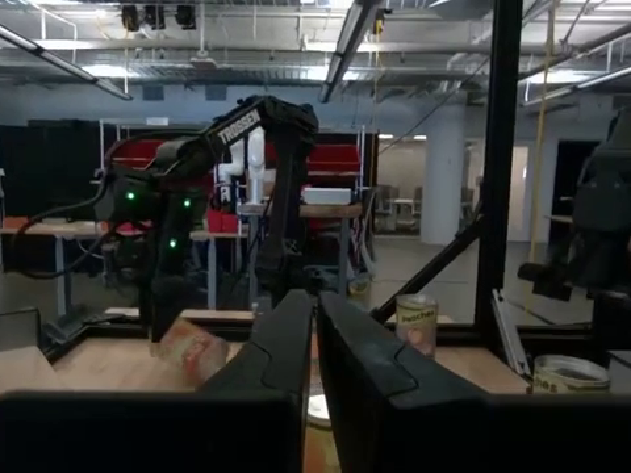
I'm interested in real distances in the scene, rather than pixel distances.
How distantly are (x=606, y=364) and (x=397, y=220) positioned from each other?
4.213m

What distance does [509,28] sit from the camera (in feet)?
2.391

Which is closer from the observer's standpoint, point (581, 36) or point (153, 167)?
point (153, 167)

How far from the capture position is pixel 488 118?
30.08 inches

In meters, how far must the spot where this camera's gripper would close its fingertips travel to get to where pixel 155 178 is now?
0.472

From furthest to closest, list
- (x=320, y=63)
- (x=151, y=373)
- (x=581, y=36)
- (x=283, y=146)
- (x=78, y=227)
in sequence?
(x=320, y=63) > (x=581, y=36) > (x=78, y=227) > (x=283, y=146) > (x=151, y=373)

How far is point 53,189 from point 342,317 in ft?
13.910

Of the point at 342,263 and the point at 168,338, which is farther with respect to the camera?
the point at 342,263

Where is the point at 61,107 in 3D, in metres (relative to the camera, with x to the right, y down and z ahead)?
(-2.920, -1.488, 4.650)

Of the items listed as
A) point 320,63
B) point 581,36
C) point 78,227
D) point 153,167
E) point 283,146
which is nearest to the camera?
point 153,167

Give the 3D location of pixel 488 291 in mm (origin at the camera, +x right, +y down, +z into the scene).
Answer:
(313, 100, 800)

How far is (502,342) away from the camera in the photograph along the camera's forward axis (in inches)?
30.06

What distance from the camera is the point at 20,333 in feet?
1.077

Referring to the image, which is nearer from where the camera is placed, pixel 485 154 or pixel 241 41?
pixel 485 154

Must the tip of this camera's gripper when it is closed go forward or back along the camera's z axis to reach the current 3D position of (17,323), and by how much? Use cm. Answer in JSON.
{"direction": "forward", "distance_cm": 21.7}

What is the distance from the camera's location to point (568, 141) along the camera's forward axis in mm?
4959

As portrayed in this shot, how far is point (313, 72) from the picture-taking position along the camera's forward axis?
4.631 metres

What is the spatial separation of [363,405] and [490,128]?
2.557 ft

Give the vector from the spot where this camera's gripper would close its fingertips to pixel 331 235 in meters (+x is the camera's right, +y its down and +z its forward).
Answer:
(0.114, -0.024, 3.107)

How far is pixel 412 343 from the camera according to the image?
2.339 ft

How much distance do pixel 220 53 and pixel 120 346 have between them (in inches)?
166.24

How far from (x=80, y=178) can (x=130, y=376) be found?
3.611 meters

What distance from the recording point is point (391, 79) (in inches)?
183.14

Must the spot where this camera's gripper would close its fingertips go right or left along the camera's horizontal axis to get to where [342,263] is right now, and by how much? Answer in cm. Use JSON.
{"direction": "right", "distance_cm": 18.5}

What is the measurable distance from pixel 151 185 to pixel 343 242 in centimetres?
254.3

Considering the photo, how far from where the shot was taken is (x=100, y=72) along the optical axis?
4444mm

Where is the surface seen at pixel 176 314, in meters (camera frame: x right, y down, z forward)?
(-0.186, 0.105, 0.557)
